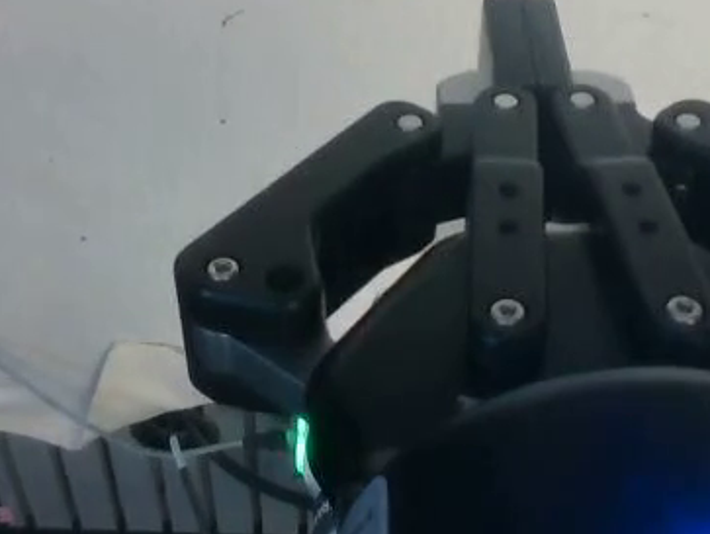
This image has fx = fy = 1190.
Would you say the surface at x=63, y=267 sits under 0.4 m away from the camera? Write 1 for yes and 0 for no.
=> 0
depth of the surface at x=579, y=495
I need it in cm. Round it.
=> about 11 cm
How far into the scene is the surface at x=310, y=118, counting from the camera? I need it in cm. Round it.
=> about 69 cm
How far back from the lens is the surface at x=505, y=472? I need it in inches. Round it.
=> about 5 in
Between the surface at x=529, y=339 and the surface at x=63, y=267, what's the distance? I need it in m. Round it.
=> about 0.70 m
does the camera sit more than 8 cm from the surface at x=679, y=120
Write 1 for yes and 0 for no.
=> 1
